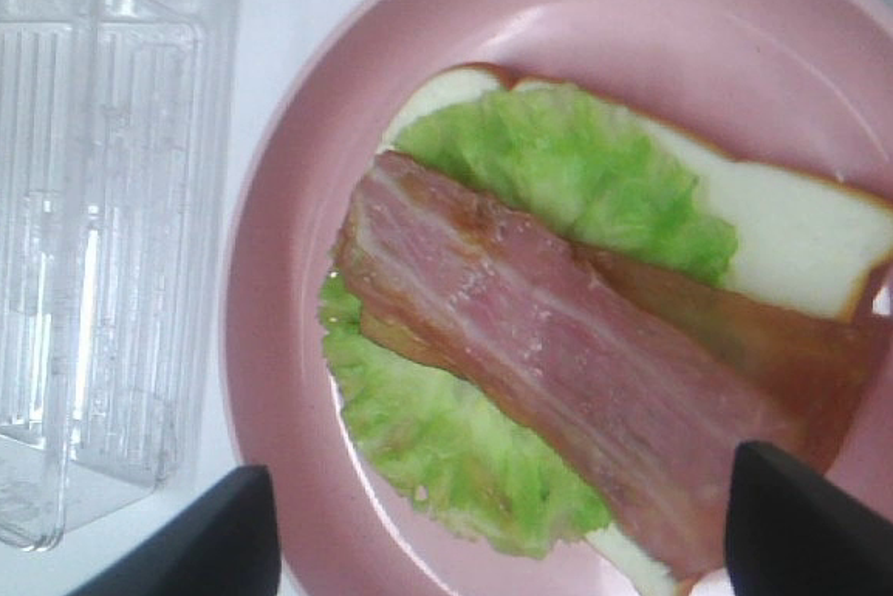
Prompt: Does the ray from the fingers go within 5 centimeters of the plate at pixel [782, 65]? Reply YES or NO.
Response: NO

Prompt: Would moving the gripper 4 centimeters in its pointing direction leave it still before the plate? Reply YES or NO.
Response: YES

